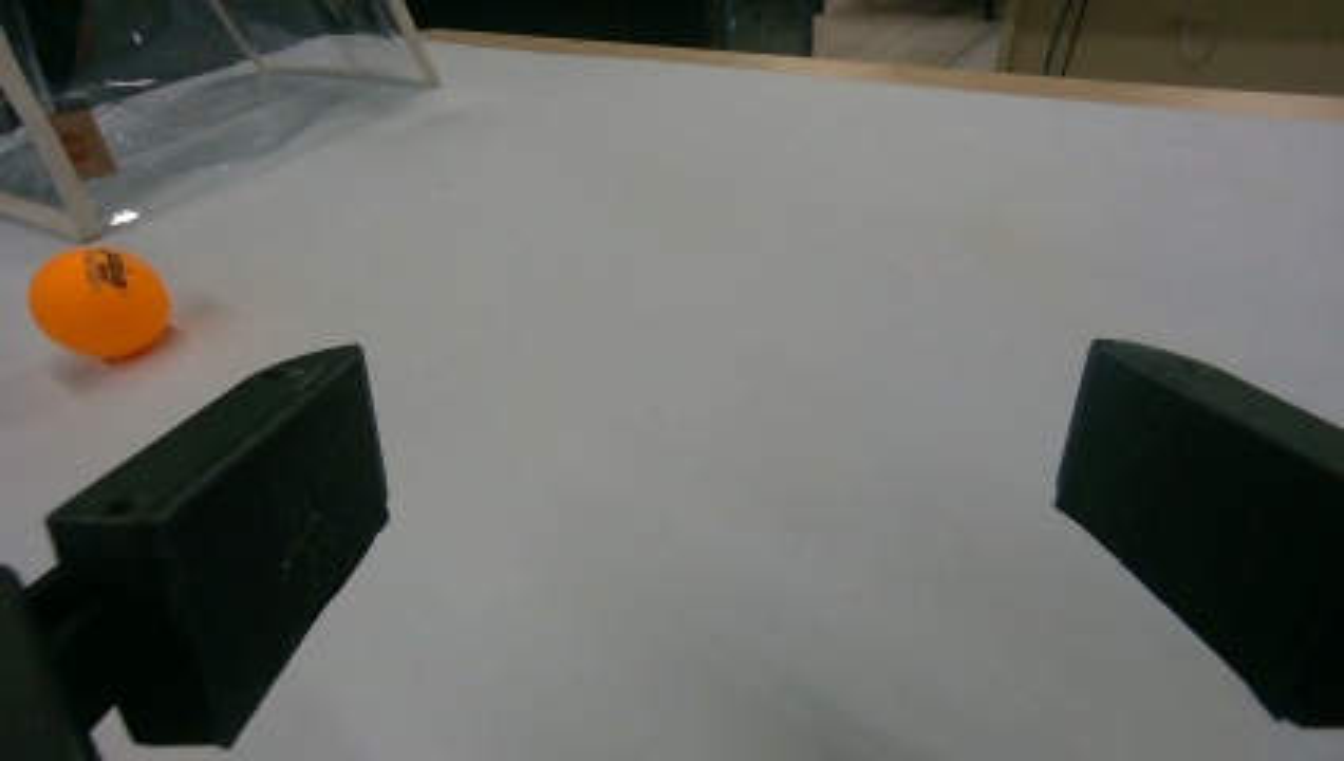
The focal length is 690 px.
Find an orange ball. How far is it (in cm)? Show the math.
Position in the image: (99, 302)
Endpoints: (99, 248), (99, 356)
Apparent size = 356 − 248 = 108 px
True size ≈ 3.8 cm
Distance = focal length × true size ÷ apparent size = 690 × 3.8 ÷ 108 = 24.3 cm
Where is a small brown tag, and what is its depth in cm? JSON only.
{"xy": [77, 128], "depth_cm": 33.3}
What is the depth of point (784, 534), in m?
0.166
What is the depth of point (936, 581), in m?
0.152
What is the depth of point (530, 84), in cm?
47.6
